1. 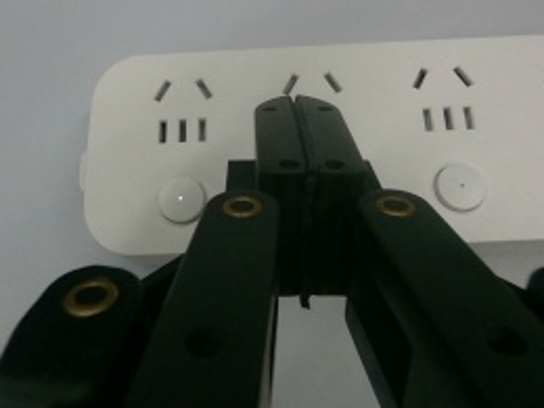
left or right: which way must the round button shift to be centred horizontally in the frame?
left
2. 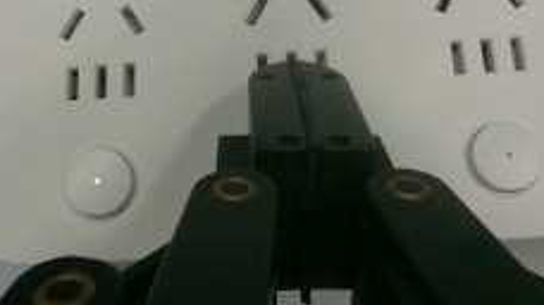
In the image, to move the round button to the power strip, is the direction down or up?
up
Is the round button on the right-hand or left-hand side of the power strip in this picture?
left
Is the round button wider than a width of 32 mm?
no
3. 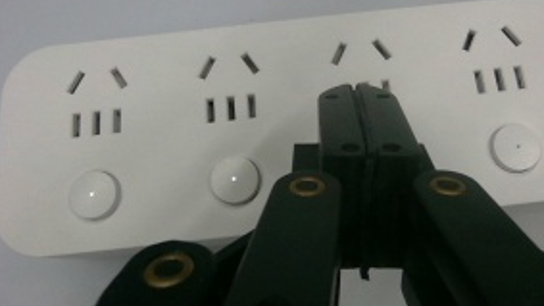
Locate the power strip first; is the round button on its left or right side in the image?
right
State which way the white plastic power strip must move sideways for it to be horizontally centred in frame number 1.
left
